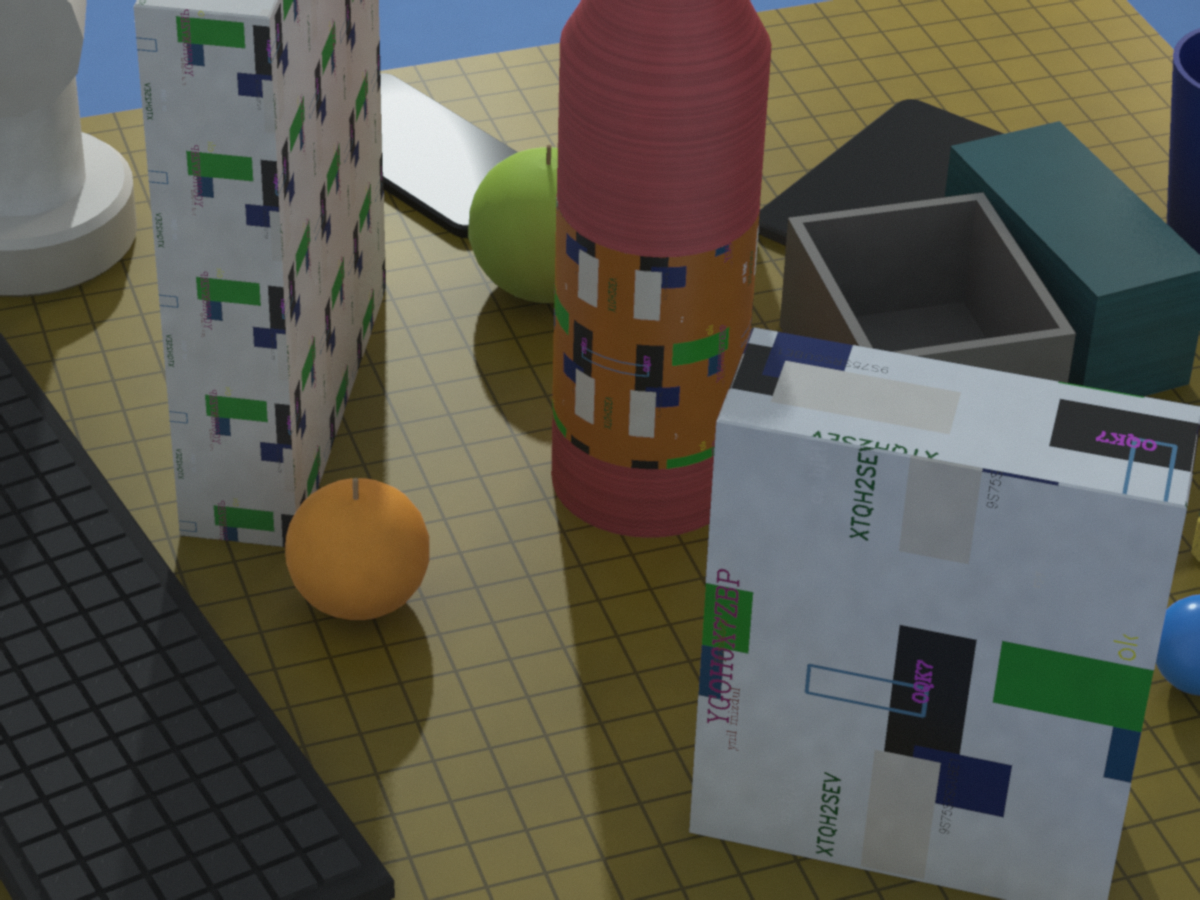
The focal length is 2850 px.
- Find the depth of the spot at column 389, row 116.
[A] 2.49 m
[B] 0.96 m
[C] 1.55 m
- [C] 1.55 m
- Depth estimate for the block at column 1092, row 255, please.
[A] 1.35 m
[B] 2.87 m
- [A] 1.35 m
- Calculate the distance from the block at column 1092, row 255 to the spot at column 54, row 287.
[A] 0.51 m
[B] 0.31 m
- [A] 0.51 m
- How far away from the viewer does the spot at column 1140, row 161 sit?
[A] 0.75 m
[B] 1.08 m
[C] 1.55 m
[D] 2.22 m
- [C] 1.55 m
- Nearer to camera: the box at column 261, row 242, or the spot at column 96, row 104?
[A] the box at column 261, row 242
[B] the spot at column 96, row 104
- [A] the box at column 261, row 242
